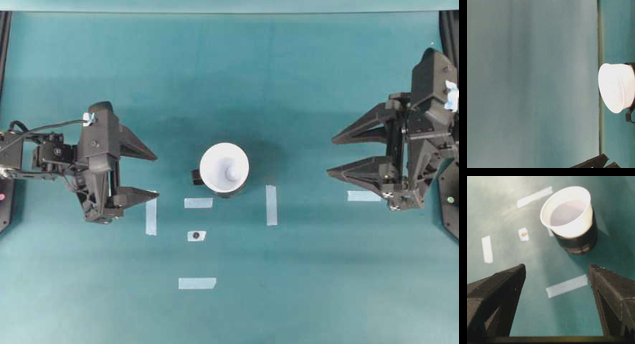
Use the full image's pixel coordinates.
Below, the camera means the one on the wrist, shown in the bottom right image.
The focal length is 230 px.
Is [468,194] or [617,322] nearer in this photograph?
[617,322]

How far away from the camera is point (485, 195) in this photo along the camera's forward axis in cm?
52.4

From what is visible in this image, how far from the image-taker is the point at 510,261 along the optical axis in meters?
0.430

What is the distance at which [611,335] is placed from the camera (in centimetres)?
11.3

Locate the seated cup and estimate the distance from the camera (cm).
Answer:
(568,211), 37.2 cm

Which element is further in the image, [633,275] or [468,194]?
[468,194]

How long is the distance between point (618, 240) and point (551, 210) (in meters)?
0.124

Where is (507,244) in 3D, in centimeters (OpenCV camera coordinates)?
(-8.4, -3.1, 44.9)

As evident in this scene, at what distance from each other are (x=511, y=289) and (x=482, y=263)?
33.9 cm

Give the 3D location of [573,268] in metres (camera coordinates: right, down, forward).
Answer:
(0.038, 0.014, 0.387)

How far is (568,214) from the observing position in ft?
1.228

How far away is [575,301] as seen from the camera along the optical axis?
0.362 meters

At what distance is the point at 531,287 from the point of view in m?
0.395

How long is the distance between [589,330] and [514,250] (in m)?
0.203

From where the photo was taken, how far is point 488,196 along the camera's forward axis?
518 mm

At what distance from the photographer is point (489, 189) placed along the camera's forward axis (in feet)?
1.731

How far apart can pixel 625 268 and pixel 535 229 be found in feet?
0.614

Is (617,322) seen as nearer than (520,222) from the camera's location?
Yes
